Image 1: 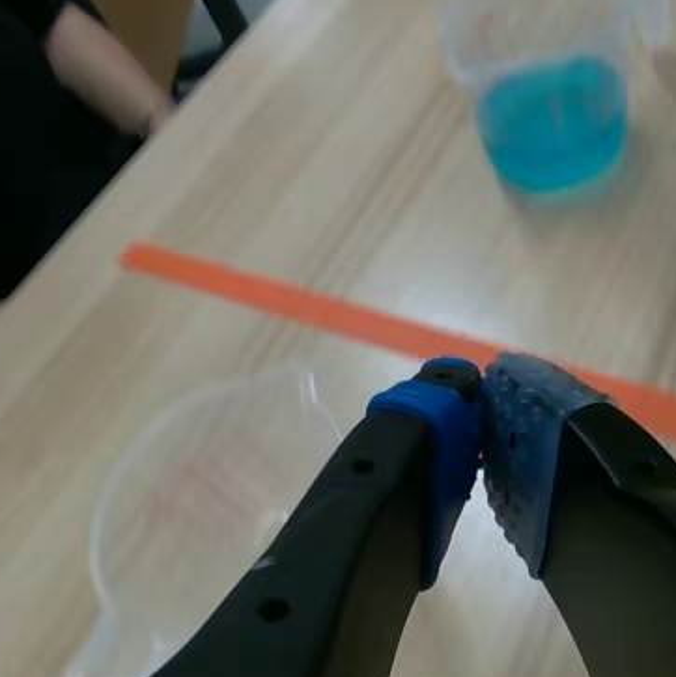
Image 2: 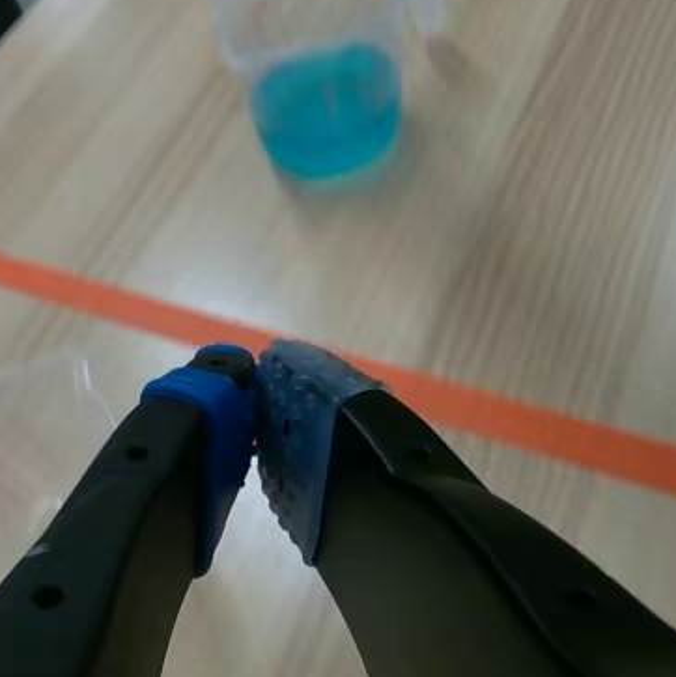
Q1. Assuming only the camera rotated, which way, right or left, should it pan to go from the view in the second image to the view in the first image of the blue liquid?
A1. left

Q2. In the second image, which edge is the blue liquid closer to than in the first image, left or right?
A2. left

